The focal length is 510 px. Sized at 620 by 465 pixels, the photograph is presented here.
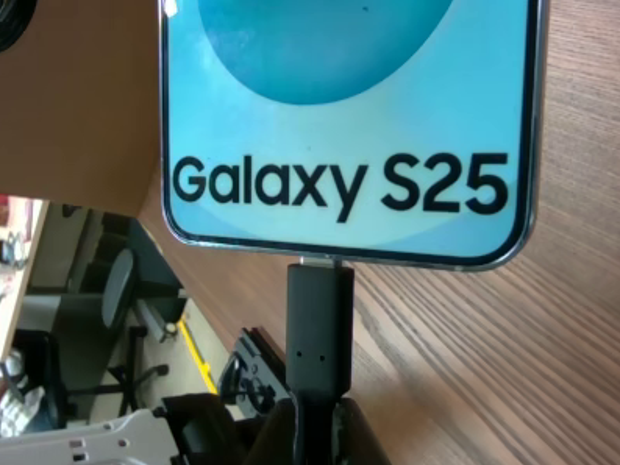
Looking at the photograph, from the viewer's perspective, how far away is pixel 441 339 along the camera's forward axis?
0.40m

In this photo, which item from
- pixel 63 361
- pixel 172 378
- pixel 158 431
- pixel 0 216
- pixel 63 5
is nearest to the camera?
pixel 158 431

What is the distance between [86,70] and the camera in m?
0.74

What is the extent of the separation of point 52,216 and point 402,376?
2155 millimetres

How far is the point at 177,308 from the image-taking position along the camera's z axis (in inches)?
87.69

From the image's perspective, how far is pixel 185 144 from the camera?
10.0cm

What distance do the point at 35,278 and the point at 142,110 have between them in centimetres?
193.8

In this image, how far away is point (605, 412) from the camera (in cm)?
30.5

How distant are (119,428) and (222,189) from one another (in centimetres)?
32.6

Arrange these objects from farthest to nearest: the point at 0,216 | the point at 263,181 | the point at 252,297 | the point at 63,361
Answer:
the point at 63,361 > the point at 0,216 > the point at 252,297 > the point at 263,181

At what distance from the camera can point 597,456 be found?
30.5 centimetres

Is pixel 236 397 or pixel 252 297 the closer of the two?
pixel 236 397

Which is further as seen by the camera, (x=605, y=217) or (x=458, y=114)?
(x=605, y=217)

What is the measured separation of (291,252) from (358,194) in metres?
0.02

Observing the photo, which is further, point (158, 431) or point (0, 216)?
point (0, 216)

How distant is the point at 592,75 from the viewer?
1.099ft

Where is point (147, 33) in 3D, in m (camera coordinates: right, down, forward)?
(-0.241, -0.296, 0.754)

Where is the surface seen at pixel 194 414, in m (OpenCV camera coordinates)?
(-0.091, 0.144, 0.400)

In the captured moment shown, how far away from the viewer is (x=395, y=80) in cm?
7.9

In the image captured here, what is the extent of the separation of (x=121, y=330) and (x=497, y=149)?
115.45 inches

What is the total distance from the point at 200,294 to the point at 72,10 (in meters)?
0.42

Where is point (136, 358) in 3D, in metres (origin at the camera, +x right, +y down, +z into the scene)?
(-0.909, 0.660, 2.662)

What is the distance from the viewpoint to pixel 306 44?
0.09m
